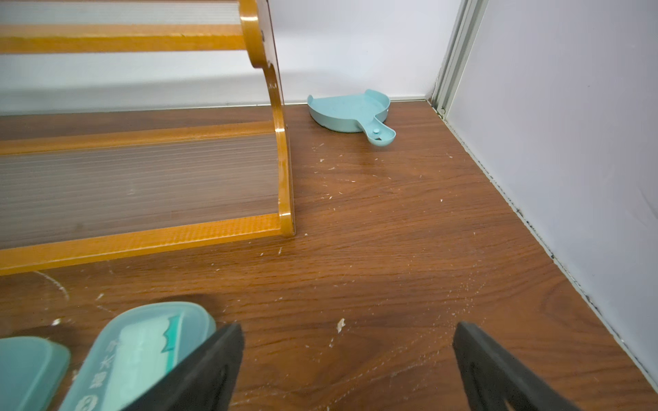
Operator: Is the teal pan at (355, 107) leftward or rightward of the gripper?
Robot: Right
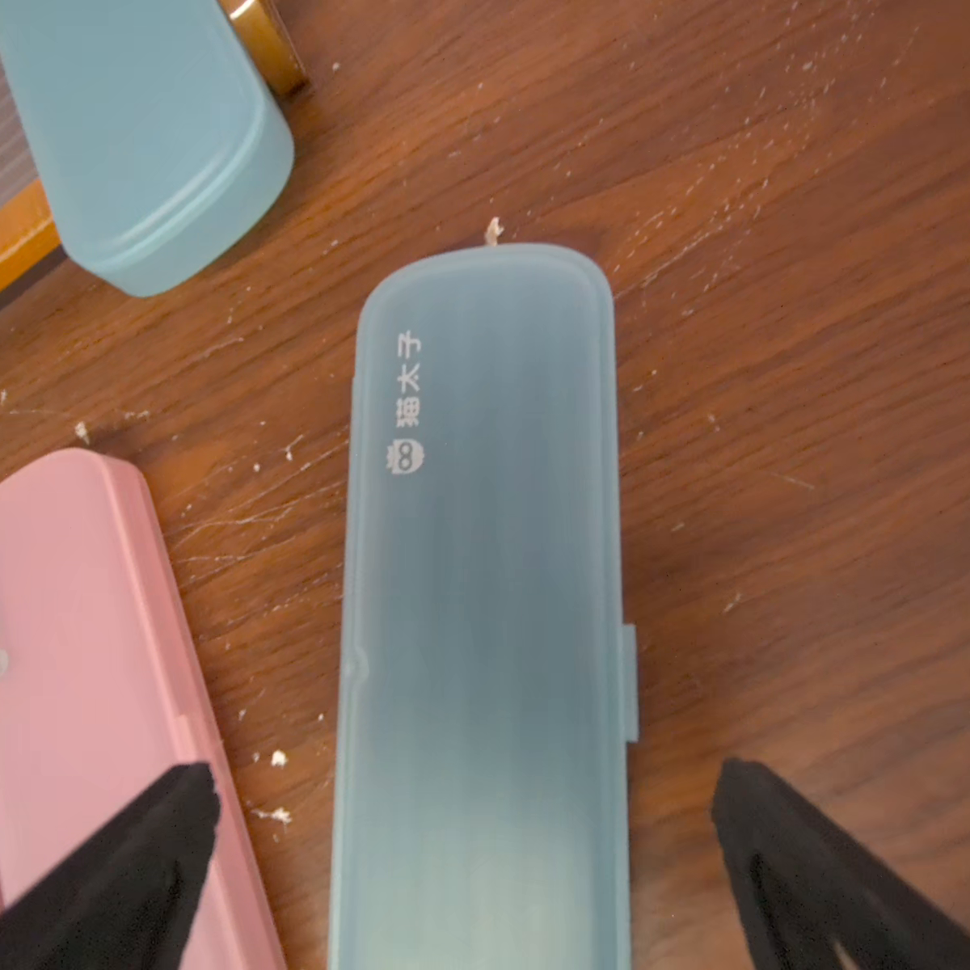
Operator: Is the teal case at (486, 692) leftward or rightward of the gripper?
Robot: Right
